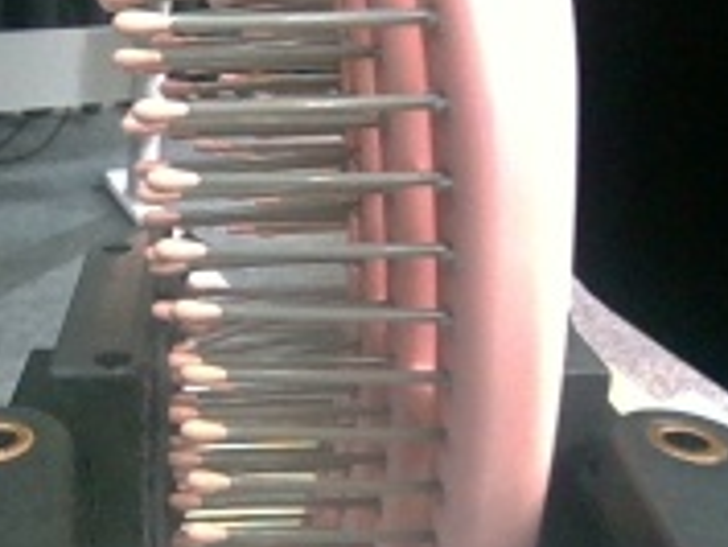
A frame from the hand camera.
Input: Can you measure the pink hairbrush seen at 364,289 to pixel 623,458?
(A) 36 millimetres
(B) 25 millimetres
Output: B
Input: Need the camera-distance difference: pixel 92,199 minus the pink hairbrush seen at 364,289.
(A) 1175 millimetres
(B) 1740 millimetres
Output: B
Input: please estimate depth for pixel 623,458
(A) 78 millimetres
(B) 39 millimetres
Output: A
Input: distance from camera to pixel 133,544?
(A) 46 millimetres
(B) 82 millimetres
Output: B
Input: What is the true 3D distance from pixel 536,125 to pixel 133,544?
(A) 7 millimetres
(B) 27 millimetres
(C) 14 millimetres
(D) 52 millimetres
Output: D
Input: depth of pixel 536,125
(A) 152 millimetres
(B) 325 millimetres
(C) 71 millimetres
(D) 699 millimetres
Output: C
